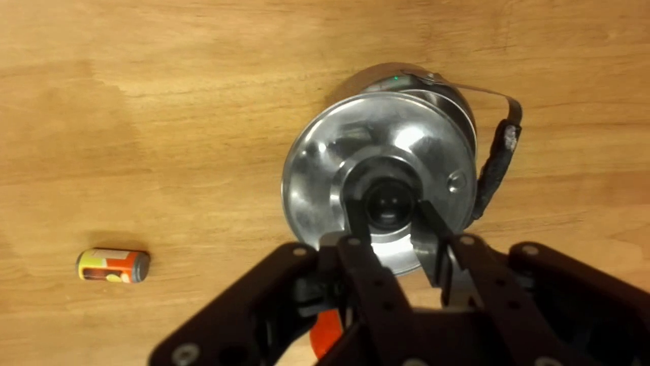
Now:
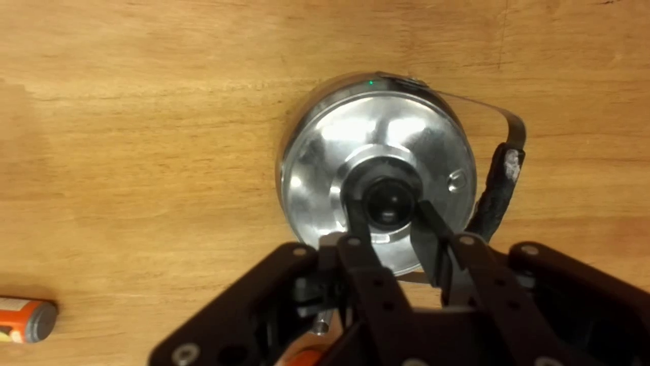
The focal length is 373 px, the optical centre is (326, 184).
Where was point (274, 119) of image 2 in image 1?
[315, 103]
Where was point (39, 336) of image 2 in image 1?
[141, 278]
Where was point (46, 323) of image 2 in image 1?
[143, 268]
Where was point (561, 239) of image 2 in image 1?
[558, 192]
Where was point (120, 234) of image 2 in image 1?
[195, 199]
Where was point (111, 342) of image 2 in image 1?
[191, 282]
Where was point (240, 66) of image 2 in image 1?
[287, 61]
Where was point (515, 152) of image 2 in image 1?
[512, 127]
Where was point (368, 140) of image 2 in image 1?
moved
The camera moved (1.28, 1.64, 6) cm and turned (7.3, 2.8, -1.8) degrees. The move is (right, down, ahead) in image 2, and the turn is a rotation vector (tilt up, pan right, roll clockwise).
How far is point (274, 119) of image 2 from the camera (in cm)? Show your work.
Match in image 1: (315, 103)
Lens distortion: small
Corrected for the turn = (315, 103) rotated by (-7.3, -2.8, 1.8) degrees = (299, 151)
Shift in y = 151 - 119 = 32 px
Pixels from centre = 151 - 184 = -33 px
Depth = (focal length * move down - pixels from centre * move ahead) / shift = (373 * 1.64 - (-33) * 6) / 32 = (611.72 - (-198)) / 32 = 809.72 / 32 = 25.3 cm
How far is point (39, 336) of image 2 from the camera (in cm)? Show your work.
Match in image 1: (141, 278)
Lens distortion: small
Corrected for the turn = (141, 278) rotated by (-7.3, -2.8, 1.8) degrees = (105, 327)
Shift in x = 105 - 39 = 66 px
Pixels from centre = 105 - 326 = -221 px
Depth = (focal length * move right - pixels from centre * move ahead) / shift = (373 * 1.28 - (-221) * 6) / 66 = (477.44 - (-1326)) / 66 = 1803.44 / 66 = 27.3 cm
